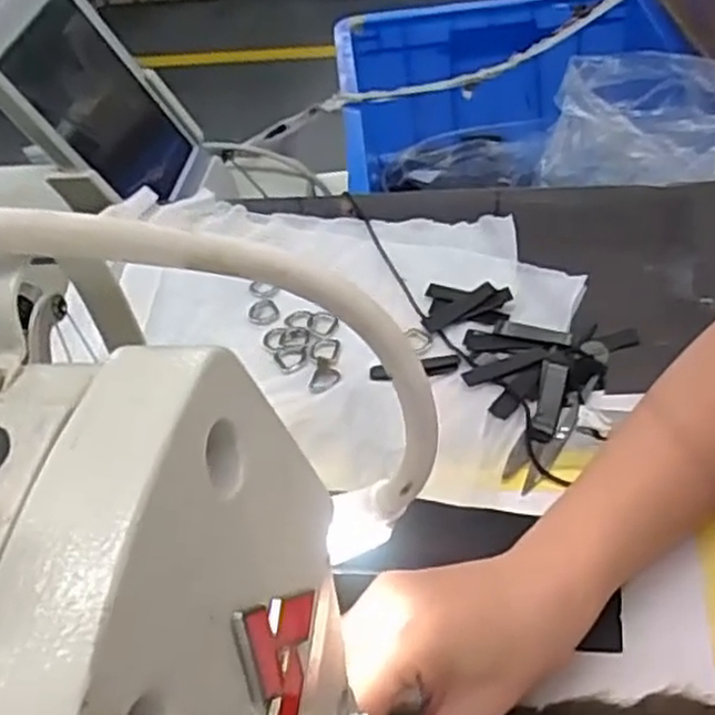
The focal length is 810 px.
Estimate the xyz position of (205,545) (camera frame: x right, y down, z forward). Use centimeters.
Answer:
(-2.6, 3.2, 14.4)

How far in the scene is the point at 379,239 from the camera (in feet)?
1.825

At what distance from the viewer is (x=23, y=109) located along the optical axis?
626 millimetres

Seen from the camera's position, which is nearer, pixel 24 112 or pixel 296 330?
pixel 296 330

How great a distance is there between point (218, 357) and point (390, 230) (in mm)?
418

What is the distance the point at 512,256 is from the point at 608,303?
0.232 feet

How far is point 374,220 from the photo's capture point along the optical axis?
0.569 m

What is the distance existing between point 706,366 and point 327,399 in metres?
0.208

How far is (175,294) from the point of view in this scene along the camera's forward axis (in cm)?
54.6

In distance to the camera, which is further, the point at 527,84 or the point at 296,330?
the point at 527,84

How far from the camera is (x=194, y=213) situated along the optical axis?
0.577 metres

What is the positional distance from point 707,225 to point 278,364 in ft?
0.967

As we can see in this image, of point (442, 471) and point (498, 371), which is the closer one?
point (442, 471)

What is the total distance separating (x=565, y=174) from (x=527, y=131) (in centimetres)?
35.3

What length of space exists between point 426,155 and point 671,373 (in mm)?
707

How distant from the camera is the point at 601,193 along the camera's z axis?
21.90 inches

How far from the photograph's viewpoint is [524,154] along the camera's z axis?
0.997 m

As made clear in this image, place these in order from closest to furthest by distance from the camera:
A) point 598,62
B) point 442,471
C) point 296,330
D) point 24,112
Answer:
point 442,471
point 296,330
point 24,112
point 598,62

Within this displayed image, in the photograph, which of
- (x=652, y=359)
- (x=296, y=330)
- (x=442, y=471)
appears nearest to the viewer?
(x=442, y=471)

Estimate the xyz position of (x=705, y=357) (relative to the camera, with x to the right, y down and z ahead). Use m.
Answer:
(0.169, 0.000, 0.373)

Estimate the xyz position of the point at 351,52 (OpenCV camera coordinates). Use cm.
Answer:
(-0.3, -35.1, 94.1)

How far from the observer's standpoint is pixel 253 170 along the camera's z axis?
835 millimetres

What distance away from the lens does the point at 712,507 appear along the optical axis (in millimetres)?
359
